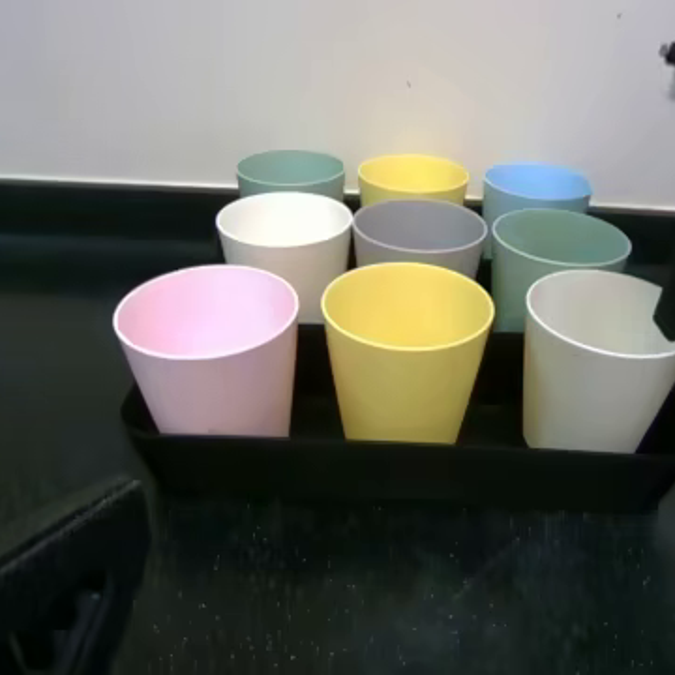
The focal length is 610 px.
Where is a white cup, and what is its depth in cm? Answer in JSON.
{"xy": [597, 366], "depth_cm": 26.6}
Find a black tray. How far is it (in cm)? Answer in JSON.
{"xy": [400, 467], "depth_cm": 27.9}
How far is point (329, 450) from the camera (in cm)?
27.2
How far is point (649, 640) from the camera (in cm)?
25.5
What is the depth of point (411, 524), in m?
0.29
